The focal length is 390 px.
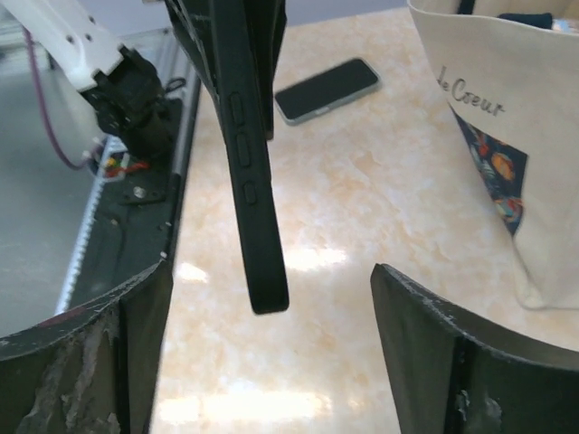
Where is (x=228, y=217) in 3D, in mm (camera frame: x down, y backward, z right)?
(1, -497, -78)

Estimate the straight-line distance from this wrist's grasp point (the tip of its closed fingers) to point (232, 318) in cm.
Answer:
29.7

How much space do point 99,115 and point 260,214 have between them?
1.459 feet

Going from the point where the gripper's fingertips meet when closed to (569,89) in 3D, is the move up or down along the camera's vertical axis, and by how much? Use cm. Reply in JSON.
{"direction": "up", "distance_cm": 10.1}

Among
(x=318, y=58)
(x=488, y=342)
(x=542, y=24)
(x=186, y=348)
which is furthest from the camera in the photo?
(x=318, y=58)

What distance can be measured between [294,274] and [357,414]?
155 millimetres

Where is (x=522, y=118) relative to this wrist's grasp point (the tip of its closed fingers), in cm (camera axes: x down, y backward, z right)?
(-9.5, -14.6, 18.2)

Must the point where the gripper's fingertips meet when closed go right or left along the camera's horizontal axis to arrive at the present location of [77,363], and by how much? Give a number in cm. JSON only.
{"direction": "left", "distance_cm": 3.6}

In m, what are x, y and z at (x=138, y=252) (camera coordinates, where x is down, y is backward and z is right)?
(0.045, -0.487, -0.189)

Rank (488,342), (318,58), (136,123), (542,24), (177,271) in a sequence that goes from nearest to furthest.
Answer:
(488,342)
(542,24)
(177,271)
(136,123)
(318,58)

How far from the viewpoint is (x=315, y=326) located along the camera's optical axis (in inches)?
15.98

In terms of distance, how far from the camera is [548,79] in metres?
0.26

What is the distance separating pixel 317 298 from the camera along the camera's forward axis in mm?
421

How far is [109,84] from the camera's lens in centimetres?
44.3

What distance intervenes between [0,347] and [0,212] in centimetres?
61.6

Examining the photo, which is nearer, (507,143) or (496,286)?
(507,143)

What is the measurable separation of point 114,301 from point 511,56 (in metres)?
0.29

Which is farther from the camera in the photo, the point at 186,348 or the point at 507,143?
the point at 186,348

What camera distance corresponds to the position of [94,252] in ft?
1.63

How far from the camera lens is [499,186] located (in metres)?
0.37

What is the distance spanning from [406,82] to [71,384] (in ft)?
1.91

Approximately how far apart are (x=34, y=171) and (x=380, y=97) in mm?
537

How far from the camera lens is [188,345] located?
417 millimetres

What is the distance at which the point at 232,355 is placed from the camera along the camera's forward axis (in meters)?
0.40

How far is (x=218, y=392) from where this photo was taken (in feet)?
1.27

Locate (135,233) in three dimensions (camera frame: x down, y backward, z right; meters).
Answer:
(0.022, -0.503, -0.200)

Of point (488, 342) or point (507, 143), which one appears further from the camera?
point (507, 143)
